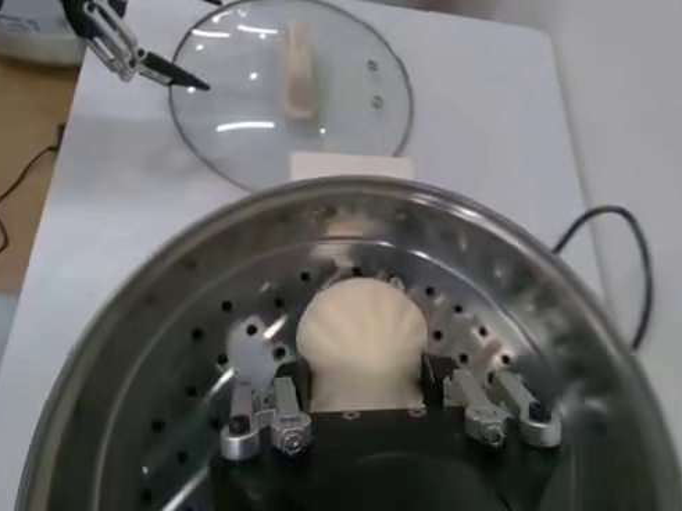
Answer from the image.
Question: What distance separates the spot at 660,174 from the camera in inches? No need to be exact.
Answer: I'd estimate 18 in.

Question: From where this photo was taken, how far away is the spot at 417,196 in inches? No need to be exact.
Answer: It's about 10 in away.

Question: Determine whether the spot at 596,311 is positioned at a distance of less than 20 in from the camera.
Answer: Yes.

